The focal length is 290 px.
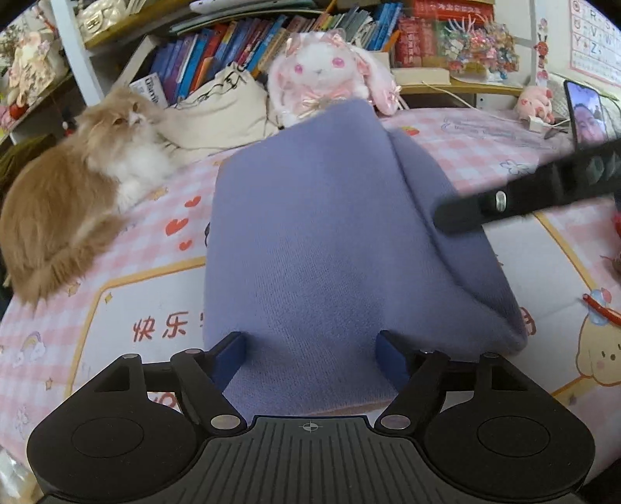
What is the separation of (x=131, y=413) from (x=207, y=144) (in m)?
0.502

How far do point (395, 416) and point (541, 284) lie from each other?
211 mm

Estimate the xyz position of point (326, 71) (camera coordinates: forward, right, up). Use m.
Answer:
(0.370, 0.022, 0.298)

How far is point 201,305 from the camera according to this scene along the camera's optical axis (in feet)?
0.778

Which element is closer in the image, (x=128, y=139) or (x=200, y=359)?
(x=200, y=359)

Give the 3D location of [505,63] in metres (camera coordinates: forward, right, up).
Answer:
(0.409, 0.425, 0.447)

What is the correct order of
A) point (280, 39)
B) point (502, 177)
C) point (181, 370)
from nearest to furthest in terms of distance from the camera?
point (181, 370) < point (502, 177) < point (280, 39)

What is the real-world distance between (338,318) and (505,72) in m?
0.699

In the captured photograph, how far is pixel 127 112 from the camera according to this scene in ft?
1.147

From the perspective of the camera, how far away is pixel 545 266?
0.640 feet

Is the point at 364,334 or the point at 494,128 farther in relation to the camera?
the point at 494,128

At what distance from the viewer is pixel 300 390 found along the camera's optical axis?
0.420 feet

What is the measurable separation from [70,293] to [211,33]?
0.538 meters

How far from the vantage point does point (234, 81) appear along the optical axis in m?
0.463

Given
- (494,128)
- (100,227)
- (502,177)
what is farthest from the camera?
(494,128)

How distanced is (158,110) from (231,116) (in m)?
0.144

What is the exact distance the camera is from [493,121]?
1.325 feet

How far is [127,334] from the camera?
22.9cm

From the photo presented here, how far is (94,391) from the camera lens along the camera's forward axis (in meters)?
0.061

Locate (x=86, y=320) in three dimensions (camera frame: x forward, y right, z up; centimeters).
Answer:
(25.1, -25.5, -6.2)

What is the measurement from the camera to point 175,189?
0.406 meters

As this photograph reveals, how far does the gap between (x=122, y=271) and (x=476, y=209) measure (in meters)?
0.353
